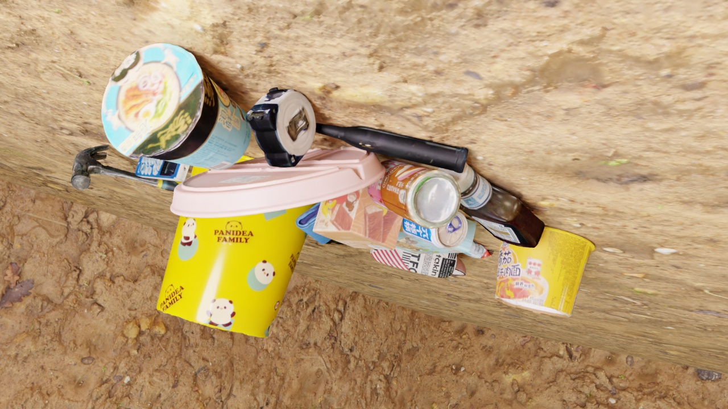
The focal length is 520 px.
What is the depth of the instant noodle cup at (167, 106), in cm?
52.8
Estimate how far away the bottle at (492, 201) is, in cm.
62.2
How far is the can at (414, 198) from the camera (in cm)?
56.4
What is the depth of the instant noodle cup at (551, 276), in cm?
77.3
